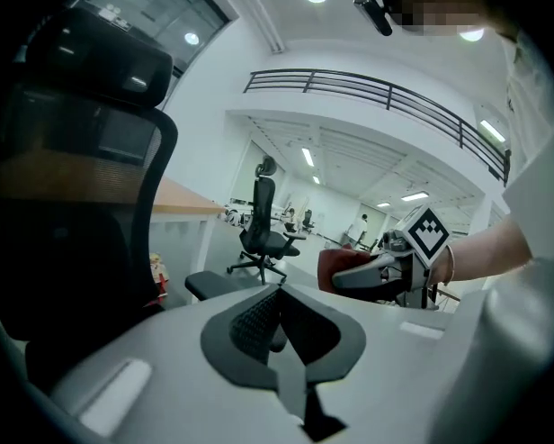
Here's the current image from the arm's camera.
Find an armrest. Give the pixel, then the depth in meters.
<222, 283>, 0.3 m
